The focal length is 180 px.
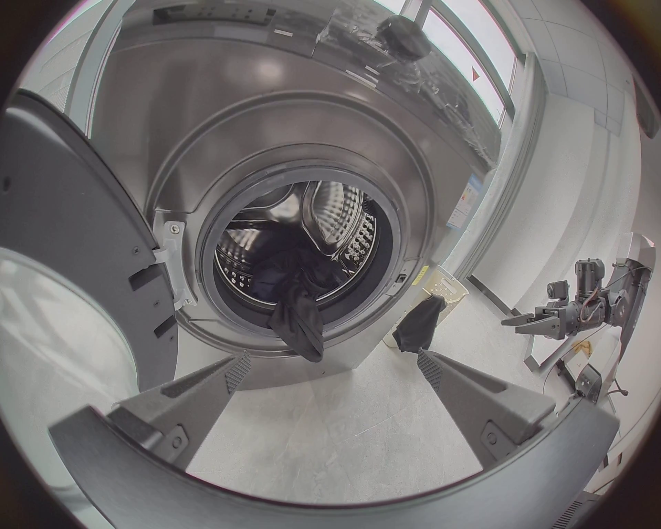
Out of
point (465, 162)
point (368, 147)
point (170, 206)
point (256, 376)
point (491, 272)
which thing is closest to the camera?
point (170, 206)

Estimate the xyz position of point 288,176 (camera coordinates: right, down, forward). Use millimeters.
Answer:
(-44, -89, 170)

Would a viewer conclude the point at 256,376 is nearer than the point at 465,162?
No

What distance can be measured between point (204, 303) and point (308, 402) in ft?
1.552

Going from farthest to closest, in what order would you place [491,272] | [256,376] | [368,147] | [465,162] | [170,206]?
1. [491,272]
2. [256,376]
3. [465,162]
4. [368,147]
5. [170,206]

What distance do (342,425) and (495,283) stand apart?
2.311m

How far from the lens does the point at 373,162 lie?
198 millimetres

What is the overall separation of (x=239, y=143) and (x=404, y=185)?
0.212 meters

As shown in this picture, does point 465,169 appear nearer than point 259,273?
Yes

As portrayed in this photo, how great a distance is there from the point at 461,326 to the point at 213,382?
59.26 inches

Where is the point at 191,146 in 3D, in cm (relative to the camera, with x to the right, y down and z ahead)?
(-12.9, -10.8, 11.9)

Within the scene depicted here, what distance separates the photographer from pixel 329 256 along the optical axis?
0.635 metres

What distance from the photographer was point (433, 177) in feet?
0.737

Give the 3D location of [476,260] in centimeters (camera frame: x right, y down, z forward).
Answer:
(170.6, -3.1, 173.5)

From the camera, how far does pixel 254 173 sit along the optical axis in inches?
6.23

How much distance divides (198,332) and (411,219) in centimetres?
40.9

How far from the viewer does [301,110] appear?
0.137 metres

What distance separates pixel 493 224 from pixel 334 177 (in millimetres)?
2092

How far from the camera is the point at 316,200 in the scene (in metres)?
0.493

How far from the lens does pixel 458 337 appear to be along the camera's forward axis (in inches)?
38.58

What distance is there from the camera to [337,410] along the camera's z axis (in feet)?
1.572

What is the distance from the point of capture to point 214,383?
6.2 centimetres

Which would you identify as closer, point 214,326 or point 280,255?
point 214,326
